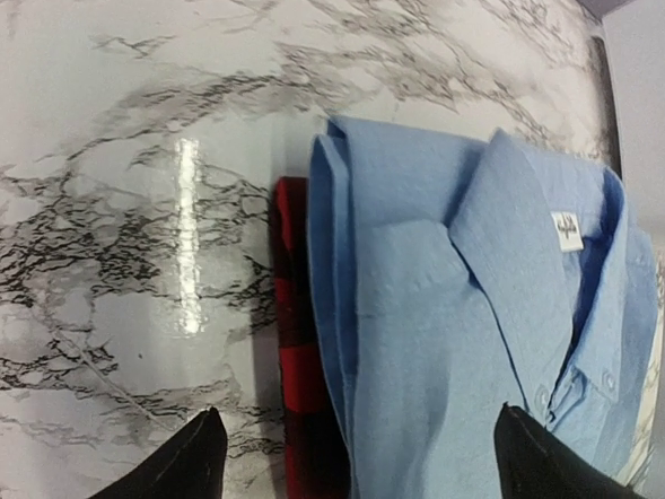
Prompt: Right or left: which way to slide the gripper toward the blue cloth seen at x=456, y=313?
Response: right

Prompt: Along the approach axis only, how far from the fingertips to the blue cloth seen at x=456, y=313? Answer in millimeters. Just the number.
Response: 34

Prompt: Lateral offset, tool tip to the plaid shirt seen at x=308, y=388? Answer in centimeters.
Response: left 1.8

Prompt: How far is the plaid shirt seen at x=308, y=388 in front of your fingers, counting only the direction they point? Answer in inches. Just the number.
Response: 1.2

